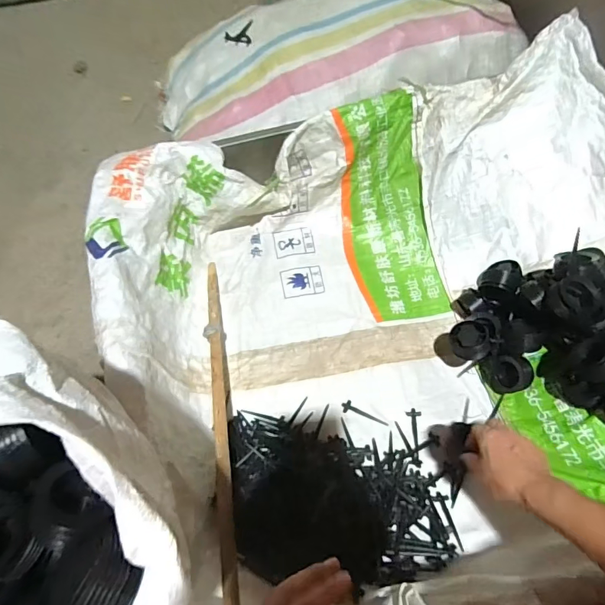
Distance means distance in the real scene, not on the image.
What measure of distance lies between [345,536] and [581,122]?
0.808m

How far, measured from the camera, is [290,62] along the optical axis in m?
0.946

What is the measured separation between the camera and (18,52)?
1.615 meters

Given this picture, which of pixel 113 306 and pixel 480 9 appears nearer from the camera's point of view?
pixel 113 306

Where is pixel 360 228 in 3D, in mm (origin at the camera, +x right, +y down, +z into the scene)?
(121, -154, 896)

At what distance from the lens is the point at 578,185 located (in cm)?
77.4

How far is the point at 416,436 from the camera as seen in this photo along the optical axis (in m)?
0.670

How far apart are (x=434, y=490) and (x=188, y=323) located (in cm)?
49.6

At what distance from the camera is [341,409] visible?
70.9 centimetres

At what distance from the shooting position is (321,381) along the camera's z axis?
739 millimetres

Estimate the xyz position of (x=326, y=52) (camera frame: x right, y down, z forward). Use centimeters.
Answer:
(5.3, -55.1, 94.3)

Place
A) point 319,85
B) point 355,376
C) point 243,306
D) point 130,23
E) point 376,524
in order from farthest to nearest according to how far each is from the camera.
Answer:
point 130,23
point 319,85
point 243,306
point 355,376
point 376,524

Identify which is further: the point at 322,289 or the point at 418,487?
the point at 322,289

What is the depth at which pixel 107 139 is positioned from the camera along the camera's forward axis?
4.057ft

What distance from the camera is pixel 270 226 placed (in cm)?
89.4

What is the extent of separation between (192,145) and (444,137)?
0.467 m

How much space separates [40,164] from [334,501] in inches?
46.44

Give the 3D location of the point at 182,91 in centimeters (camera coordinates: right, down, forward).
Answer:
(-28.6, -50.5, 102.2)

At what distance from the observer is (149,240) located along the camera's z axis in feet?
2.516

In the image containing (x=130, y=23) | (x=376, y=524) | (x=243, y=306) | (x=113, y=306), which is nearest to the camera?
(x=376, y=524)

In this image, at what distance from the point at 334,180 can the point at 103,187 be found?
1.427 feet

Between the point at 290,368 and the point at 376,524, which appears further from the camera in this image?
the point at 290,368

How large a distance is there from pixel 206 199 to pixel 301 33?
46.4 cm
